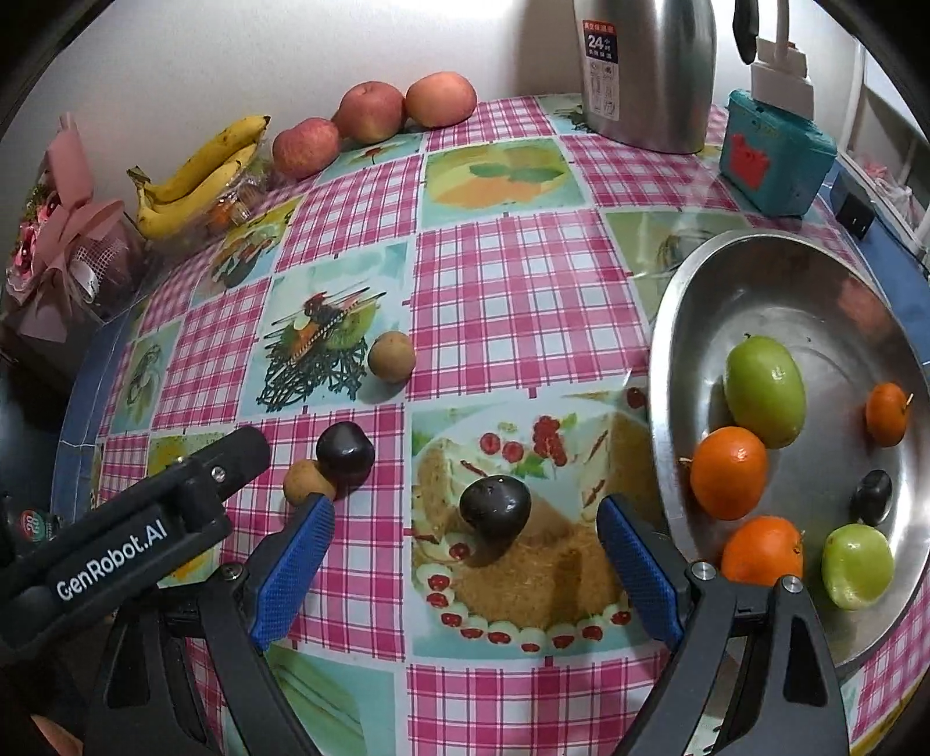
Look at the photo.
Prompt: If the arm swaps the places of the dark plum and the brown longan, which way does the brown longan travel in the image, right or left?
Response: Right.

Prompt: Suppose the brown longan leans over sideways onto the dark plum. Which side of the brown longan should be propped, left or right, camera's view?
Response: Right.

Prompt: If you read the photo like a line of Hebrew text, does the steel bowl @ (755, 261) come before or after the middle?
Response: Before.

